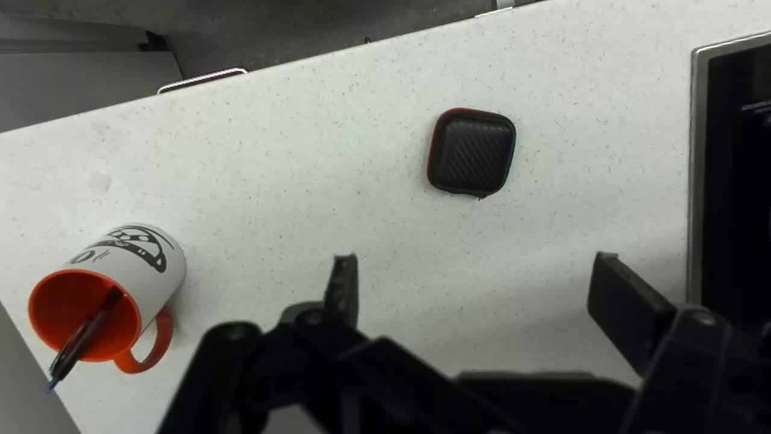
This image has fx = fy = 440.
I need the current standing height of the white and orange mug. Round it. 4 inches
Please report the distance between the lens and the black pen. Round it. 14 inches
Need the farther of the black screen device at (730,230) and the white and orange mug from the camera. the black screen device
